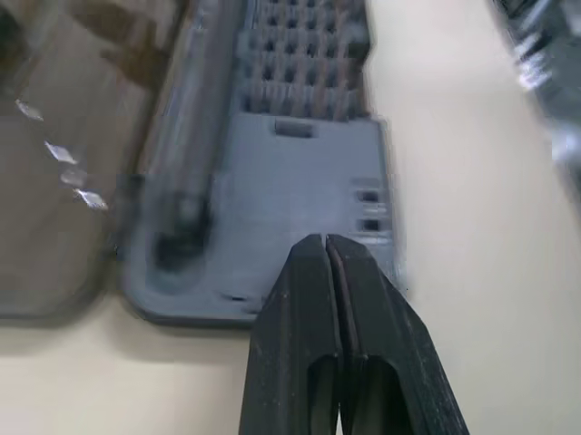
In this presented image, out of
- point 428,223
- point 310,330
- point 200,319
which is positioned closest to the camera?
point 310,330

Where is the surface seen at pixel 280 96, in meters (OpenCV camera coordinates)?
(-0.003, -0.044, 0.127)

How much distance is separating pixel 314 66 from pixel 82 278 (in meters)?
0.11

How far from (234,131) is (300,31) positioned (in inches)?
2.22

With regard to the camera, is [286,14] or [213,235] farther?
[286,14]

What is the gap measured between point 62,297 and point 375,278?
0.09 meters

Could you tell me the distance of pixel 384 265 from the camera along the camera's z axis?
0.10 metres

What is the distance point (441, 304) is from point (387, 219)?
1.29 inches

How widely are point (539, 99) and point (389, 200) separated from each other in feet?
0.39

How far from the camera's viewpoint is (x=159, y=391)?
0.09 metres

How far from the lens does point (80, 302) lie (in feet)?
0.33

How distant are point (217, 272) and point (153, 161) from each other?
38mm

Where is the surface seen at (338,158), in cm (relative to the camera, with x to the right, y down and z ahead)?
(1.6, -2.0, 11.8)

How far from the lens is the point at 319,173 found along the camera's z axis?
0.376ft

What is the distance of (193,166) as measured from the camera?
100 mm

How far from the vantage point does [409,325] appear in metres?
0.06

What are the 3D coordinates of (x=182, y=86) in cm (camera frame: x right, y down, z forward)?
(-3.5, -4.3, 11.5)

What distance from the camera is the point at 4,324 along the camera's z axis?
9.7 cm

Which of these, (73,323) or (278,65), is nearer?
(73,323)

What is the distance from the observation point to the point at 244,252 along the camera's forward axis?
9.7cm

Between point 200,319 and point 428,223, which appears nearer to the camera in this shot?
point 200,319

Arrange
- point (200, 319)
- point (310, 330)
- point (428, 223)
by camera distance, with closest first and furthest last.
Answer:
point (310, 330) < point (200, 319) < point (428, 223)

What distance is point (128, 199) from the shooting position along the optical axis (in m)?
0.10
